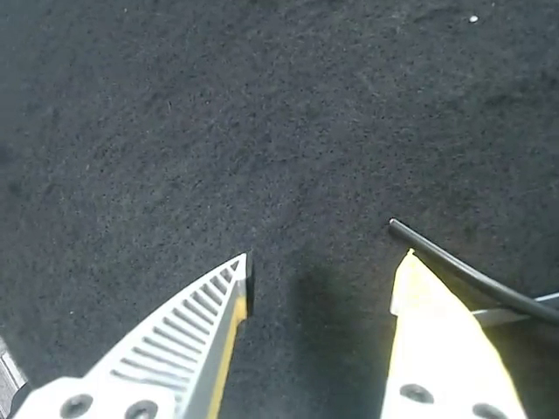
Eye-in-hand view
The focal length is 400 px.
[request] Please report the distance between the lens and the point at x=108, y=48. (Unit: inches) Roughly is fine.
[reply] 7 in
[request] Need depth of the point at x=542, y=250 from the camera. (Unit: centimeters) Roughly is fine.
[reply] 12 cm
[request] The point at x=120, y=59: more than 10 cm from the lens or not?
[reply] Yes
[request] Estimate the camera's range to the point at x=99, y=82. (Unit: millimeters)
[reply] 166 mm
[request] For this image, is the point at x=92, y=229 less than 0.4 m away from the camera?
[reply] Yes
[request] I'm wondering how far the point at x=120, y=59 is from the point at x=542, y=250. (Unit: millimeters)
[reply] 167 mm
